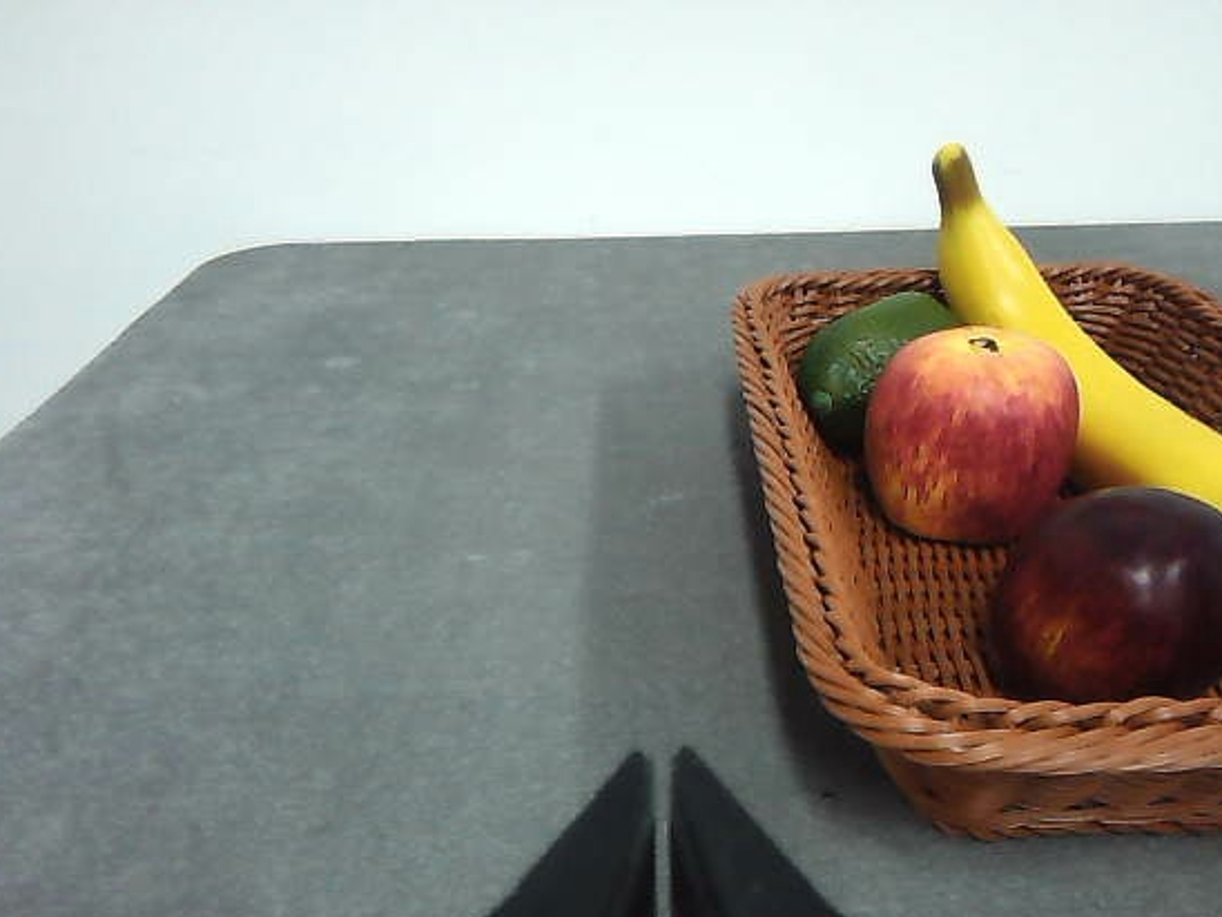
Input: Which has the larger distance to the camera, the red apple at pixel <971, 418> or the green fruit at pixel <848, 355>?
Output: The green fruit.
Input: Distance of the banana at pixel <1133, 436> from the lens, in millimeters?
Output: 344 mm.
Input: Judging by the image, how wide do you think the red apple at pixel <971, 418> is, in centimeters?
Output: 6.6 cm.
